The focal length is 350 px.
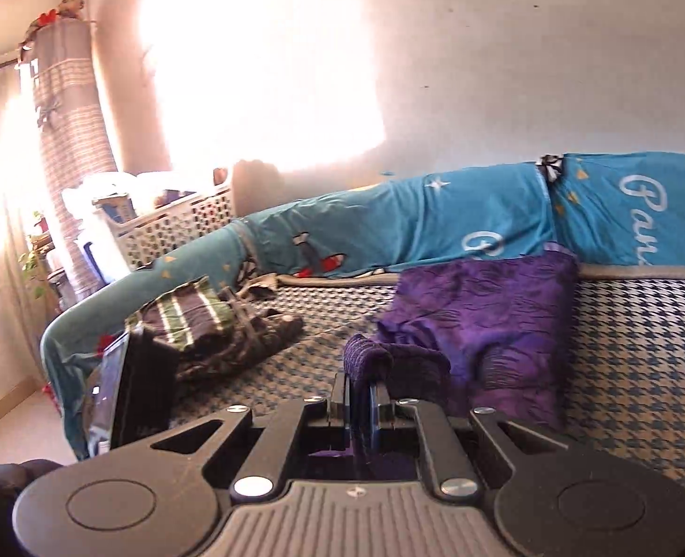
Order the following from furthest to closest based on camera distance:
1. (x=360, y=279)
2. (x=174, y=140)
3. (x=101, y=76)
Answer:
(x=101, y=76), (x=174, y=140), (x=360, y=279)

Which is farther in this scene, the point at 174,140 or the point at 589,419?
the point at 174,140

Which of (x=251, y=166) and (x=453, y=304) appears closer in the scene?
(x=453, y=304)

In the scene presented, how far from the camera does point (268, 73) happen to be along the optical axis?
777 mm

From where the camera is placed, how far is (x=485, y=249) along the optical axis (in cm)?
55.6

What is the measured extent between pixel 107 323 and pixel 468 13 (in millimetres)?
904

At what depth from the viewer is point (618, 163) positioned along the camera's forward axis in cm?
40.8

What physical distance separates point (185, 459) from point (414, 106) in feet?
2.33

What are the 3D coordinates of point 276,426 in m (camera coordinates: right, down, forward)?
(-0.017, 0.037, 0.081)

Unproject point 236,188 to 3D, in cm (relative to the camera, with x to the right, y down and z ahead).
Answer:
(-30.0, -25.8, 94.6)

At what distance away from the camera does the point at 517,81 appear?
19.71 inches

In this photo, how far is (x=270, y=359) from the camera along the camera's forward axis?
0.50 meters

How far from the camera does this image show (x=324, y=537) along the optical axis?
4.3cm

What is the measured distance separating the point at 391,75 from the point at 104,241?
0.76m

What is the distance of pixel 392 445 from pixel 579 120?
63.8 centimetres

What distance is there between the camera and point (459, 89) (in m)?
0.57

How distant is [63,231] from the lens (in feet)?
3.58

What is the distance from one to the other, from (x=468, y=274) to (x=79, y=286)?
4.872 feet

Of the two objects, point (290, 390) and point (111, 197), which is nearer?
point (290, 390)

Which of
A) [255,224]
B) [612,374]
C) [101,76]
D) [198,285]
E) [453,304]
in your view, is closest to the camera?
[612,374]

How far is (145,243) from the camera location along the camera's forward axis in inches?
28.72

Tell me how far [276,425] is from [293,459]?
15mm

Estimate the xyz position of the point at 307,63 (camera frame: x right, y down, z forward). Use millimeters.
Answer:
(-85, -506, 710)
